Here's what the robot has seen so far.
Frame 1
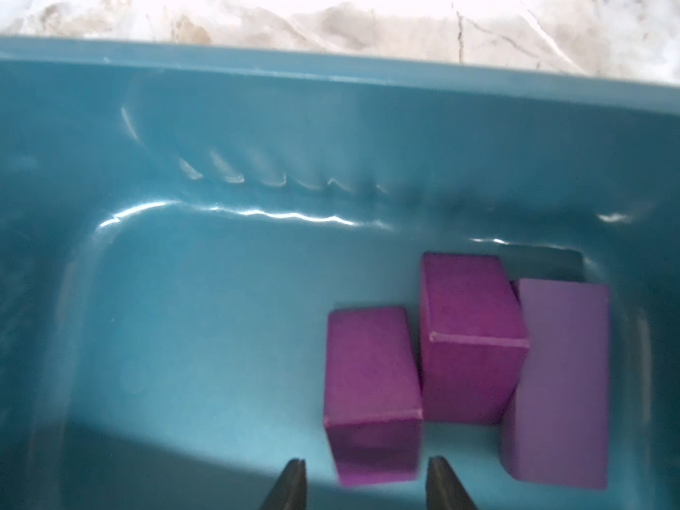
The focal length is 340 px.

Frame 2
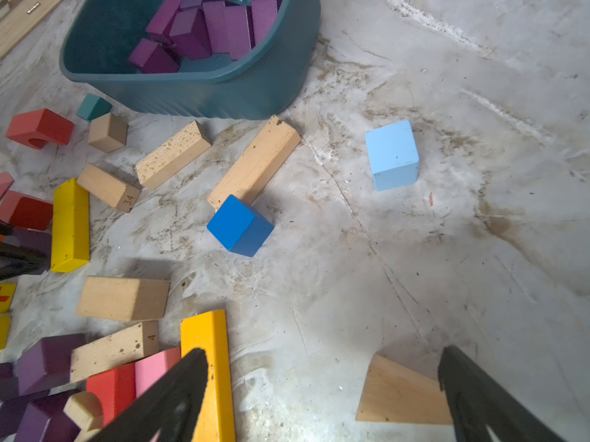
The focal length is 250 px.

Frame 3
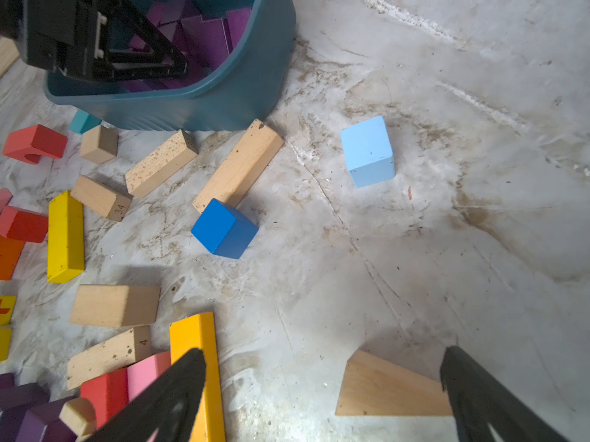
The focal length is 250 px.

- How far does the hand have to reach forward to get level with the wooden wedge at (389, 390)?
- 0.012 m
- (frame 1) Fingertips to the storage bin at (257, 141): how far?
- 0.095 m
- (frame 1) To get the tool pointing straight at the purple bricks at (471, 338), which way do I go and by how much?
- Right: 0.029 m, then up: 0.031 m
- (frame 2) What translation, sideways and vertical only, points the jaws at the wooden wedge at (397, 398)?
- Right: 0.035 m, then down: 0.041 m
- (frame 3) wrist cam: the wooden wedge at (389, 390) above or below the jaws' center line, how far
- Down: 0.037 m
